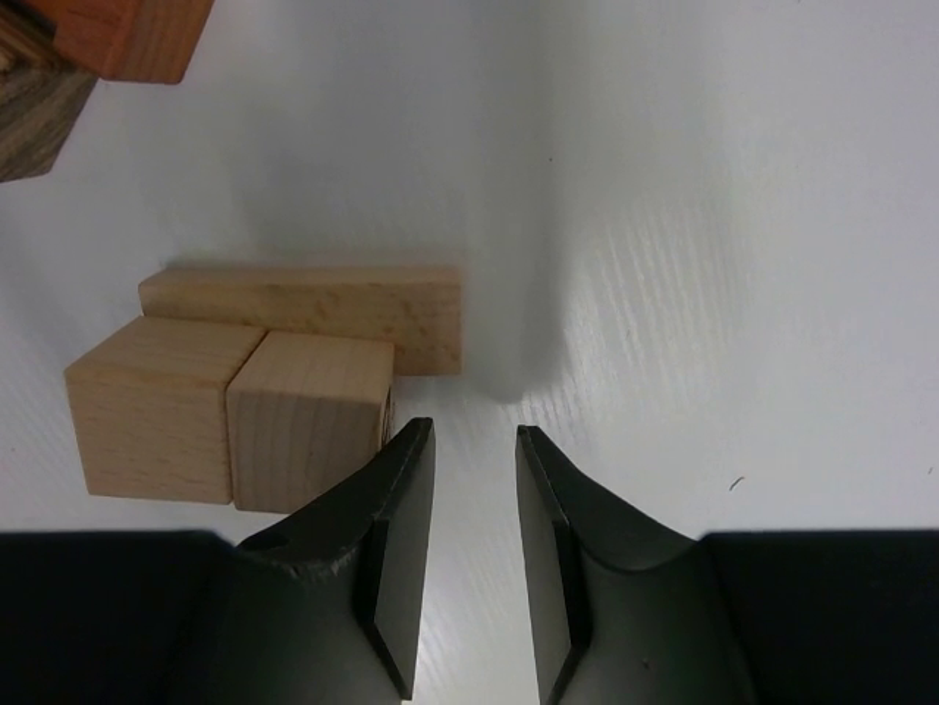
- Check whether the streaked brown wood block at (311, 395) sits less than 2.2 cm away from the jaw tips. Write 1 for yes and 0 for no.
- 0
